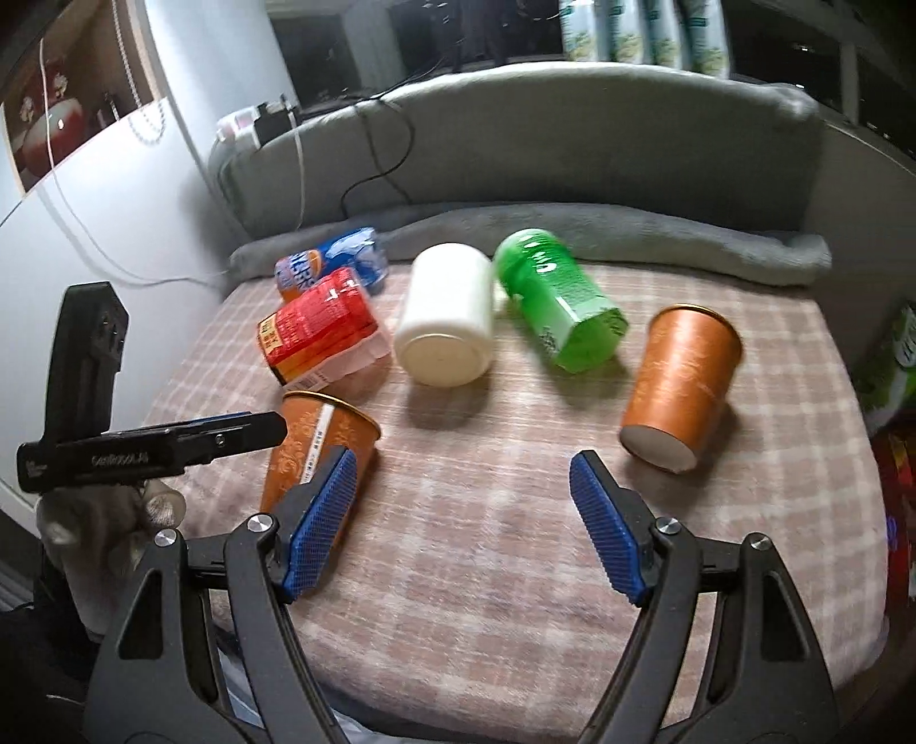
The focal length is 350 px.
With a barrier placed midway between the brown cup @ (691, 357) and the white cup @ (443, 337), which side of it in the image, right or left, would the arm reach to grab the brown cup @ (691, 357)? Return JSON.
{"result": "right"}
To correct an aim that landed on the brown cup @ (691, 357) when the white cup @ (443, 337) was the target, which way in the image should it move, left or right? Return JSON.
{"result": "left"}
